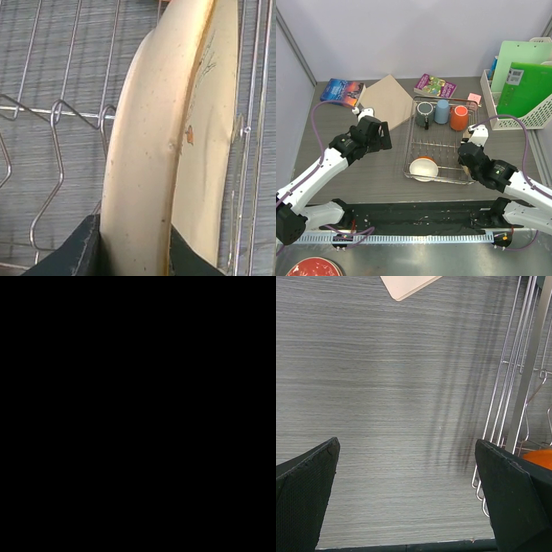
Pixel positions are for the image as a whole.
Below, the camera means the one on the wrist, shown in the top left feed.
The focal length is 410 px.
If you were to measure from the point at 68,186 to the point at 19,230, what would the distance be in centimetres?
4.8

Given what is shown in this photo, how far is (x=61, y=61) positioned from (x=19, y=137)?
0.224ft

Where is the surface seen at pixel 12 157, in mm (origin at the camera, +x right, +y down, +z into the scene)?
(-96, 15, 311)

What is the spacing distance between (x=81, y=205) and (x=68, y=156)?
0.126 ft

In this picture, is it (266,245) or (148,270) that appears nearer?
(148,270)

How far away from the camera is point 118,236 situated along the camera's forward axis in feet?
0.34

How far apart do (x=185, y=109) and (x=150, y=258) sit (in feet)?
0.12

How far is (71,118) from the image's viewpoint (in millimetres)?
315

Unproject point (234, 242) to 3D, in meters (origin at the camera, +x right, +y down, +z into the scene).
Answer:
(0.067, 0.073, 0.280)

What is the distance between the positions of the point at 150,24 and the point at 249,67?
84 millimetres

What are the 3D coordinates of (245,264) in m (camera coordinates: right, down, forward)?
(0.074, 0.088, 0.275)

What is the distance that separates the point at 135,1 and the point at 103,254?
264mm

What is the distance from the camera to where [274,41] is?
1.040 ft

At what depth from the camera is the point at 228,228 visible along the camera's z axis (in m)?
0.28

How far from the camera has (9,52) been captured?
0.33m

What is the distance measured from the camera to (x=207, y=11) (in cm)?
11.5

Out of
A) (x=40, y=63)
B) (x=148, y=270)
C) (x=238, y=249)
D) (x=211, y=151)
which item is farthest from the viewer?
(x=40, y=63)

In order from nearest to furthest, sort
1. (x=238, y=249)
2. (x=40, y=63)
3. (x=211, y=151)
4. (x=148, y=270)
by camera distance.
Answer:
(x=148, y=270), (x=211, y=151), (x=238, y=249), (x=40, y=63)

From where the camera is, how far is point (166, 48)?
0.373ft

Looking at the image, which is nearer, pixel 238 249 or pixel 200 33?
pixel 200 33

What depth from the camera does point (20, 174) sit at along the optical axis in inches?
12.06

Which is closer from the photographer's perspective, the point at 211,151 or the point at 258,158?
the point at 211,151

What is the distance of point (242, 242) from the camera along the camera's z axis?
28.0 cm
